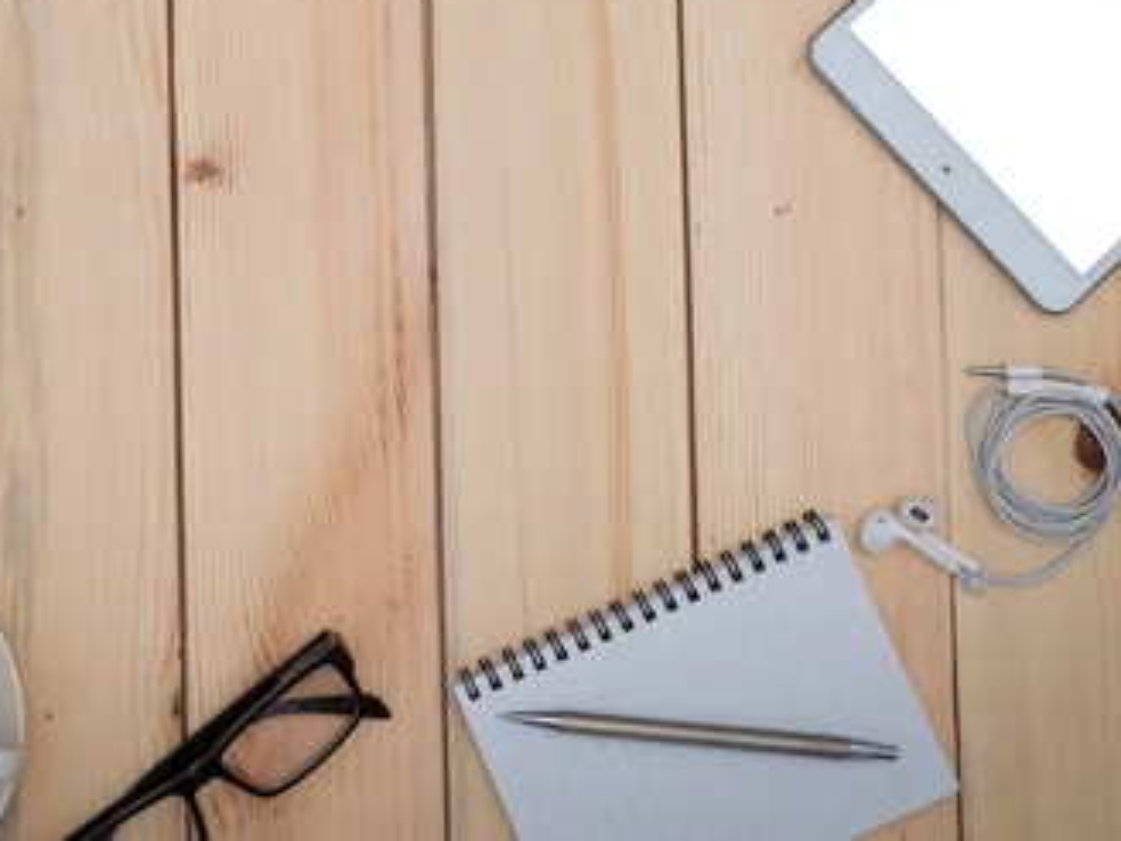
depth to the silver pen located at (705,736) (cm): 87.6
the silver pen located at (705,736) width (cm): 0.8
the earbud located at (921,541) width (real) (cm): 1.7
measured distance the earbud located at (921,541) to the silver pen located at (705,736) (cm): 10.9
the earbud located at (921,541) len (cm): 5.0
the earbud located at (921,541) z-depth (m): 0.891
